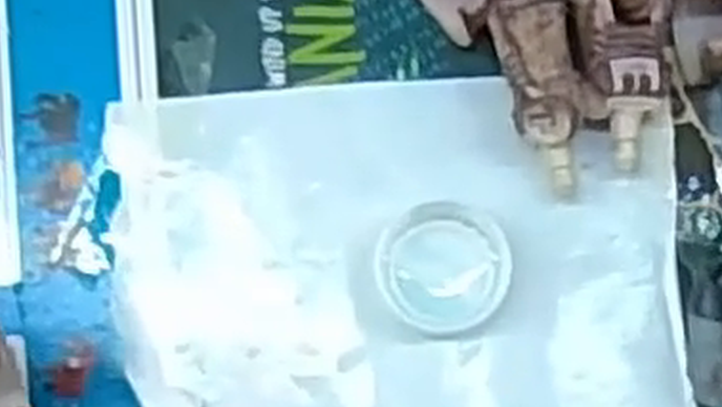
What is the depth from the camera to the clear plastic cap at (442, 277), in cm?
30.2
